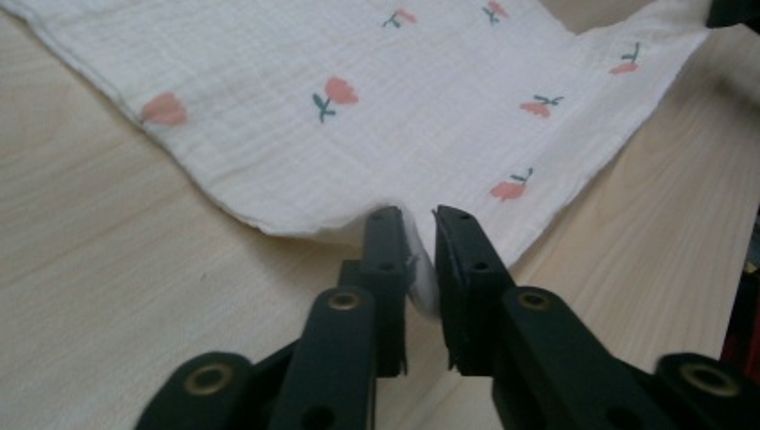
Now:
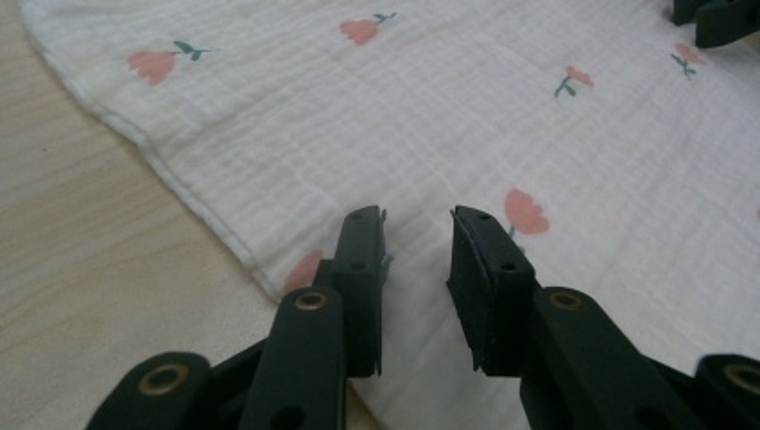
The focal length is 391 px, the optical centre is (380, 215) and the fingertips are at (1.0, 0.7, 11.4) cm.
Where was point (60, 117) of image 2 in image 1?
out of view
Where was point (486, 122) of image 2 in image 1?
[321, 36]
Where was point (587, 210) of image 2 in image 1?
[388, 93]
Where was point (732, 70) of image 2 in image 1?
[527, 23]
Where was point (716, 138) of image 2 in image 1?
[505, 65]
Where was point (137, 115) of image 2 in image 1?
out of view
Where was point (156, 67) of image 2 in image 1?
out of view
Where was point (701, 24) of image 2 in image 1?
out of view
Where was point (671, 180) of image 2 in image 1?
[460, 82]
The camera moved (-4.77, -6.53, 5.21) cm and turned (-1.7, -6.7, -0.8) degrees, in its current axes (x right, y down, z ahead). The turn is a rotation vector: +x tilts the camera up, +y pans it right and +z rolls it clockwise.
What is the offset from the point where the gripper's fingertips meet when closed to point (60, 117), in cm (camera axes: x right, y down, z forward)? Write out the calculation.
In image 1: out of view, so can't triangulate
Depth by eye: about 12.1 cm
Right of the camera = (x - centre x) * depth / focal length = (60 - 380) * 12.1 / 391 = -9.9 cm
Down from the camera = (y - centre y) * depth / focal length = (117 - 215) * 12.1 / 391 = -3.0 cm
Offset = (right, down, depth) - fingertips = (-9.9, -3.0, 12.1) - (1.0, 0.7, 11.4) = (-10.9, -3.7, 0.7) cm
Between the fingers? no
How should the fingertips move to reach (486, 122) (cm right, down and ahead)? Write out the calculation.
In image 1: (321, 36)
Lens distortion: small
Corrected for the turn = (321, 36) rotated by (1.7, 6.7, 0.8) degrees = (369, 23)
Disparity in x = 369 - 486 = -117 px
Pixels from centre = 369 - 380 = -11 px
Depth = (focal length * move right - pixels from centre * move ahead) / disparity = (391 * (-4.77) - (-11) * 5.21) / (-117) = (-1865.07 - (-57.31)) / (-117) = -1807.76 / (-117) = 15.5 cm
Right of the camera = (x - centre x) * depth / focal length = (486 - 380) * 15.5 / 391 = 4.2 cm
Down from the camera = (y - centre y) * depth / focal length = (122 - 215) * 15.5 / 391 = -3.7 cm
Offset = (right, down, depth) - fingertips = (4.2, -3.7, 15.5) - (1.0, 0.7, 11.4) = (3.2, -4.4, 4.1) cm
Between the fingers? no
